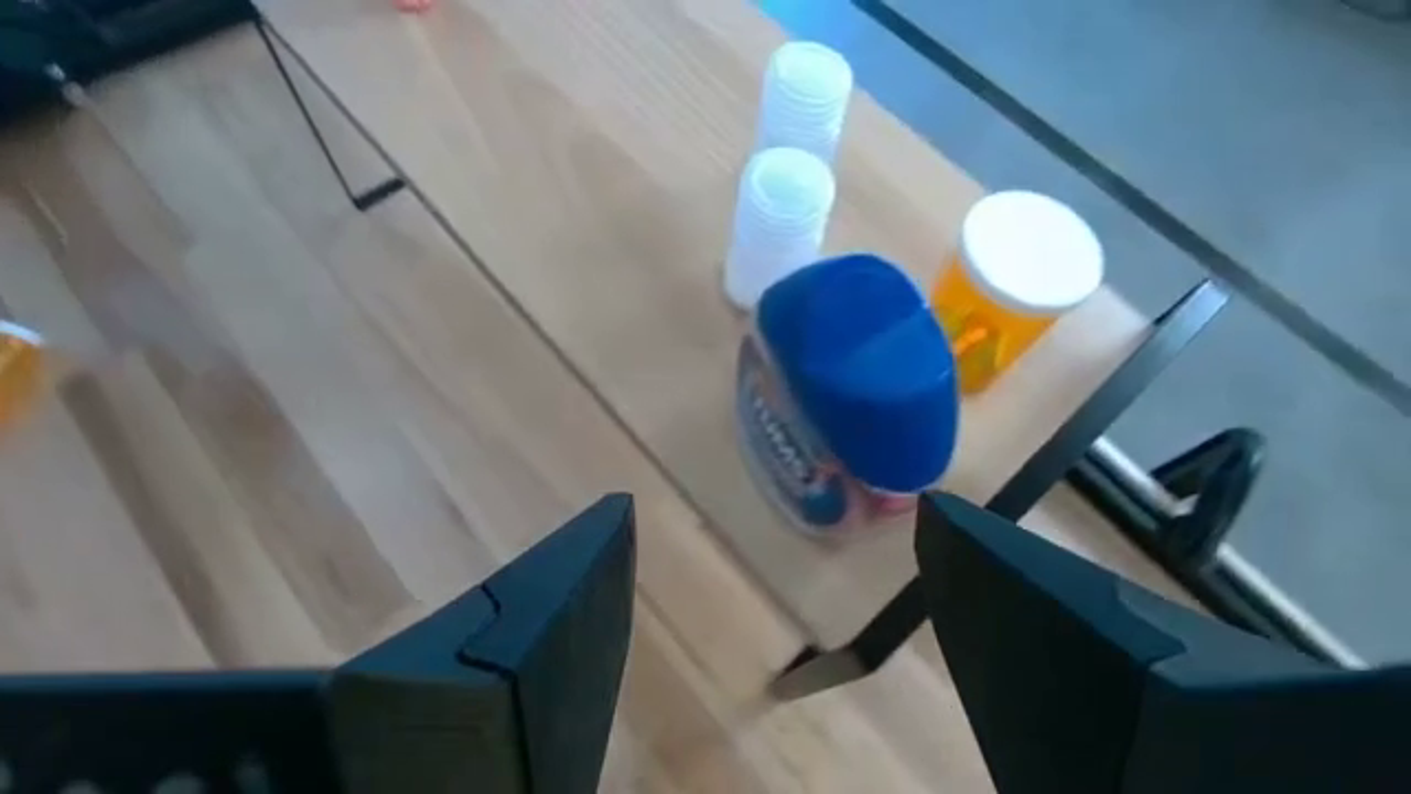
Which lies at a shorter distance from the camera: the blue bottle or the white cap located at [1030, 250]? The blue bottle
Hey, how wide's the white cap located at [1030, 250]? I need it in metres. About 0.043 metres
